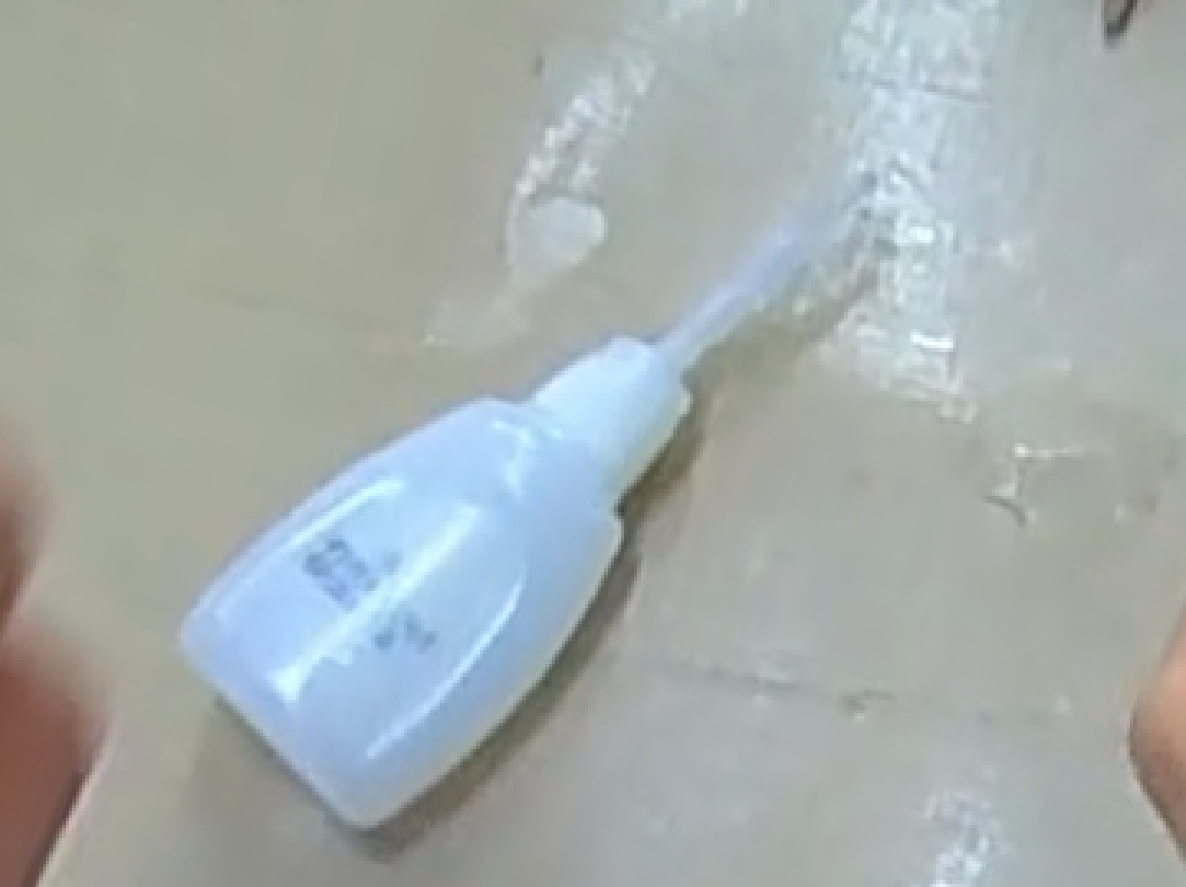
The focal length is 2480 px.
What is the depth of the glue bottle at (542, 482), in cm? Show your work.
Endpoints: (281, 765), (859, 187)
Real size ~ 10.3 cm
Apparent size = sqrt((859 - 281)**2 + (765 - 187)**2) = 817 px
Depth = focal length * real size / apparent size = 2480 * 10.3 / 817 = 31.3 cm
